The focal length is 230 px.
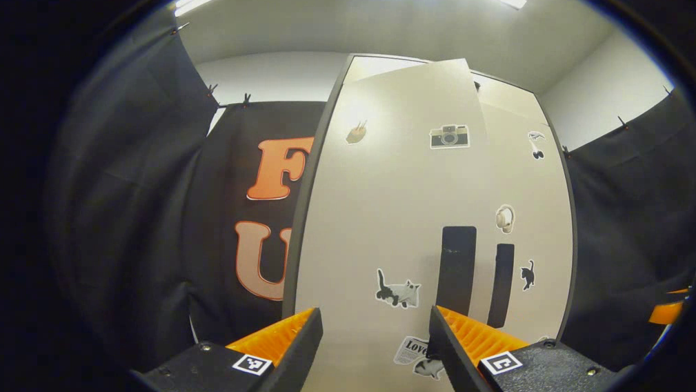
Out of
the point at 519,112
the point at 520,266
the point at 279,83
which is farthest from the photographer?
the point at 279,83

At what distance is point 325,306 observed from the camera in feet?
0.910

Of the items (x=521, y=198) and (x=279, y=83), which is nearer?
(x=521, y=198)

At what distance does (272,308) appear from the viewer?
0.716 m

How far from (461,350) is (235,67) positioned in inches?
109.21

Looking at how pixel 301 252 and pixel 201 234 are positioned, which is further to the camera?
pixel 201 234

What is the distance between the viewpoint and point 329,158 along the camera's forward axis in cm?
36.2

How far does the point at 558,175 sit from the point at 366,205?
0.413 metres

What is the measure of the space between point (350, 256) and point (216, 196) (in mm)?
805

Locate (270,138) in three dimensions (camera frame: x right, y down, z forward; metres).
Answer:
(-0.363, -0.303, 0.951)

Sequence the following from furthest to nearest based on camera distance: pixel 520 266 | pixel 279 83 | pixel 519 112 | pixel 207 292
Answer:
pixel 279 83 > pixel 207 292 > pixel 519 112 > pixel 520 266

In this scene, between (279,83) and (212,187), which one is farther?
(279,83)

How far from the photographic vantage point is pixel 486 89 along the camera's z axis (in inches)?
16.04

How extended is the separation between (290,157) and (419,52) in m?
1.800

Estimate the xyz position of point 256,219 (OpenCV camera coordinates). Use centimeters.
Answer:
(-36.8, 9.9, 82.2)

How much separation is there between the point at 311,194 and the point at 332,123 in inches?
6.25

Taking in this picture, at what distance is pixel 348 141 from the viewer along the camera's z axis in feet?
1.190

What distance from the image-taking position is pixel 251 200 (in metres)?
0.847

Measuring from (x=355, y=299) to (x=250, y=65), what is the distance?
2.558 m

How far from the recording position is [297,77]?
174.4 cm

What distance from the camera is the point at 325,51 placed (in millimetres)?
1894

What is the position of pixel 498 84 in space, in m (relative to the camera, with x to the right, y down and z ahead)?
(0.380, -0.348, 0.412)

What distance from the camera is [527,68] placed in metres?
1.159
